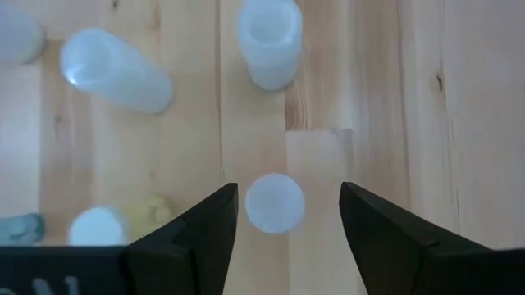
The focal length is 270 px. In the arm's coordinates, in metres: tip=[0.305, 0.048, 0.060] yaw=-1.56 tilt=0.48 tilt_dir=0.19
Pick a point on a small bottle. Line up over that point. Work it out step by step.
Small bottle: at (104, 66)
Going straight down, the gripper lands at: (290, 196)
Offset right in the image ≈ -0.089 m
Offset up in the image ≈ 0.061 m
Image right, in the arm's axes = (cos(yaw), sin(yaw)) = (cos(-1.56), sin(-1.56)) = (0.011, -1.000)
Image up, in the arm's axes = (-sin(yaw), cos(yaw)) = (1.000, 0.011)
Move = offset right × image right + offset up × image up = -0.089 × (0.011, -1.000) + 0.061 × (1.000, 0.011) = (0.060, 0.090) m
Target = tip + move = (0.305, 0.048) + (0.060, 0.090) = (0.365, 0.138) m
Distance to move = √(0.060² + 0.090²) = 0.108 m
Already lined up (within 0.02 m)? 0.108 ≥ 0.02, so no
